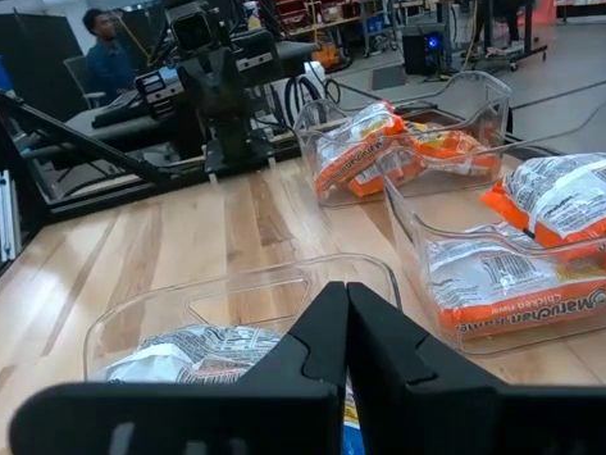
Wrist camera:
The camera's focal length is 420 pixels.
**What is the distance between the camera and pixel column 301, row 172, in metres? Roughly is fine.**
0.70 m

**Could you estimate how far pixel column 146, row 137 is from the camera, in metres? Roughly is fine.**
1.16 m

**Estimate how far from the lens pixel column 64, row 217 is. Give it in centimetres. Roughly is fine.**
78 cm

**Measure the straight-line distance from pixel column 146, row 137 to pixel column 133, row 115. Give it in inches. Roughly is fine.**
5 in

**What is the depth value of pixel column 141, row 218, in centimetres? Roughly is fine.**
69 cm

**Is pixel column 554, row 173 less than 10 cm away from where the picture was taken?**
no

